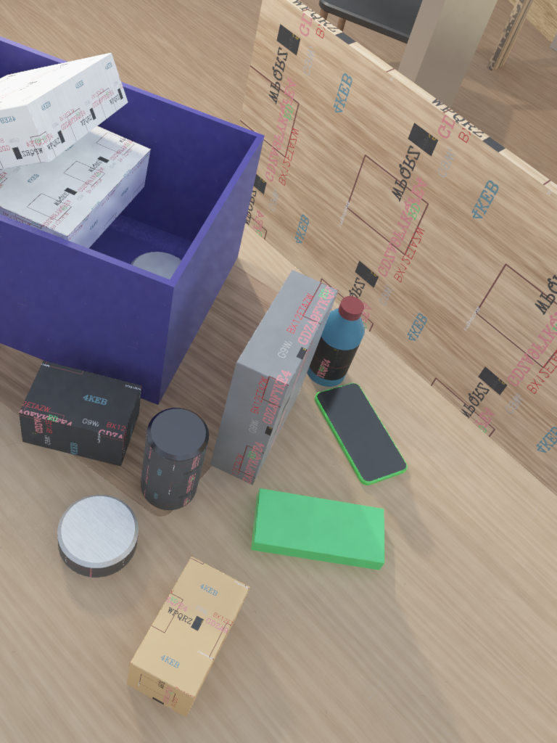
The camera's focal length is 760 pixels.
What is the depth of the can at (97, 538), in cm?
80.6
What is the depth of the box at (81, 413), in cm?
84.7
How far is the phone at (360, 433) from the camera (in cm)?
104.2
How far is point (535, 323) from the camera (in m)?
1.239
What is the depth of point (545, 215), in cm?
113.2
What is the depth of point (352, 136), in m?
1.326
